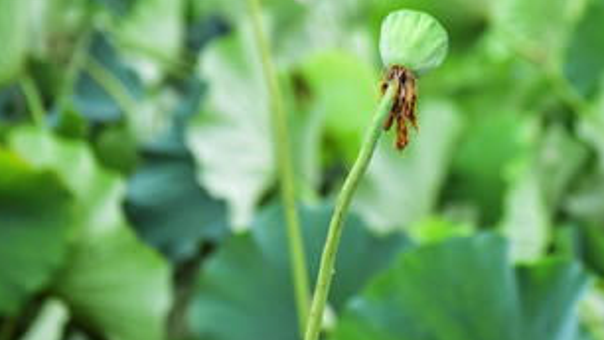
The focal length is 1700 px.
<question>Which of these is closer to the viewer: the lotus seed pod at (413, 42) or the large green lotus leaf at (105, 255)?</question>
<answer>The lotus seed pod</answer>
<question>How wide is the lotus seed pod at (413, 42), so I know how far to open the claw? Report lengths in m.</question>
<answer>0.06 m</answer>
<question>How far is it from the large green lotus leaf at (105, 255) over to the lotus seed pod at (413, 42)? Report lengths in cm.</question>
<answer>94 cm</answer>
